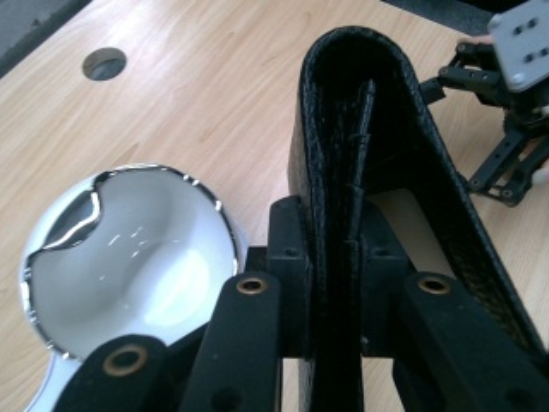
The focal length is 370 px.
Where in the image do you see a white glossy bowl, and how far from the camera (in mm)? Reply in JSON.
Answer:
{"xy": [132, 258], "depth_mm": 300}

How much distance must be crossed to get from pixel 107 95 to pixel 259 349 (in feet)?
1.331

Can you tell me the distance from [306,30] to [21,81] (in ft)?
1.051

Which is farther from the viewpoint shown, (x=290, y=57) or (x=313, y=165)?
(x=290, y=57)

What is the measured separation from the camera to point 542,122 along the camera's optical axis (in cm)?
24.3

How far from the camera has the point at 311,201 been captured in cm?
8.9

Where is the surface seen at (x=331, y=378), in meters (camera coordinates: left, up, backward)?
(-0.013, -0.039, -0.083)

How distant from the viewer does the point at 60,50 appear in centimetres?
42.2

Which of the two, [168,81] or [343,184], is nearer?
[343,184]

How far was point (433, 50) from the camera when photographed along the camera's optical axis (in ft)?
1.354

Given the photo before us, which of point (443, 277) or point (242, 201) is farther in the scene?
point (242, 201)

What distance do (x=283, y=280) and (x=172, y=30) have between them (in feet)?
1.422

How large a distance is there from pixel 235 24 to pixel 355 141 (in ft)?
1.315

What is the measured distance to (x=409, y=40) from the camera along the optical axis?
41.9 centimetres

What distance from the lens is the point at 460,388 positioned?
50 mm

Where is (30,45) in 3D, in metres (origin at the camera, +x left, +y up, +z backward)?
(0.781, 0.513, -1.190)

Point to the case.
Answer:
(366, 121)

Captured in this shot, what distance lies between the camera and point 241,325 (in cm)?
6.3

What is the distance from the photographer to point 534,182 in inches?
9.93
